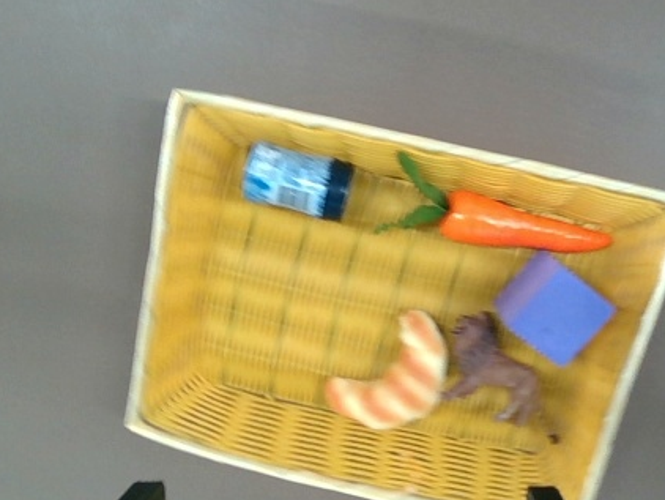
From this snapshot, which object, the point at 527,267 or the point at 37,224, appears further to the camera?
the point at 37,224

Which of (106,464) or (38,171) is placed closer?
(38,171)

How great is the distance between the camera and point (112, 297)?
1.842 ft

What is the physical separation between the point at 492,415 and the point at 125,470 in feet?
1.16

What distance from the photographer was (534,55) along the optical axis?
0.48m

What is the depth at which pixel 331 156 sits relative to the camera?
19.23 inches

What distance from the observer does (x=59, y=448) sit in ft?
1.96

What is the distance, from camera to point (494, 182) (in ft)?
1.51

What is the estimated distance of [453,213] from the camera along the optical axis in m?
0.47

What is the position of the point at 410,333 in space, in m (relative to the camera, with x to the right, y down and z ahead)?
(0.066, 0.070, 0.508)

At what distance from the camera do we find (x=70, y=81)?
530 millimetres

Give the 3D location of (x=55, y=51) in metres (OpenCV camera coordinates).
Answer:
(-0.224, -0.161, 0.526)

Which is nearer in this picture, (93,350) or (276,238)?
(276,238)

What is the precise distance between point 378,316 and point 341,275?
49mm

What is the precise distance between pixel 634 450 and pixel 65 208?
553mm

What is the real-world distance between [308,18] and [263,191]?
0.15m

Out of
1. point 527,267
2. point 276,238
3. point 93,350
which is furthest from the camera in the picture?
point 93,350

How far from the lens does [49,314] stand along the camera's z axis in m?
0.57

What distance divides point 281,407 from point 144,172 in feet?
0.77

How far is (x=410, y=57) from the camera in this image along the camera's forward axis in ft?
1.62

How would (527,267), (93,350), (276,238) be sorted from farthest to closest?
1. (93,350)
2. (276,238)
3. (527,267)

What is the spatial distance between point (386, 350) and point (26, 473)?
373 millimetres

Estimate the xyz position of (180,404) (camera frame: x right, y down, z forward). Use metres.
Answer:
(-0.128, 0.132, 0.528)
